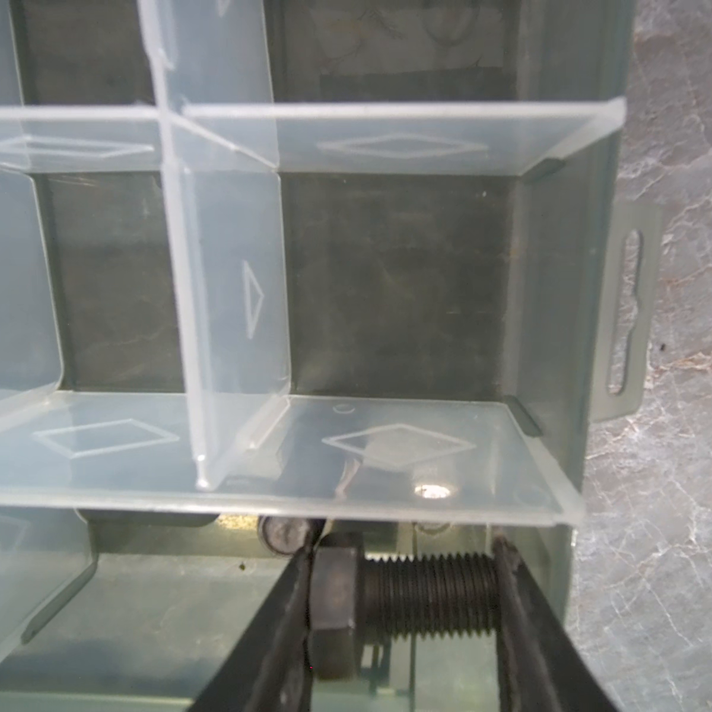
To line the gripper up with the containers near (374,475), it should move 5 mm to the left and 25 mm up.
Measured sideways from the fingers, the position of the black hex-head screw near (428,595) is 6 mm to the right.
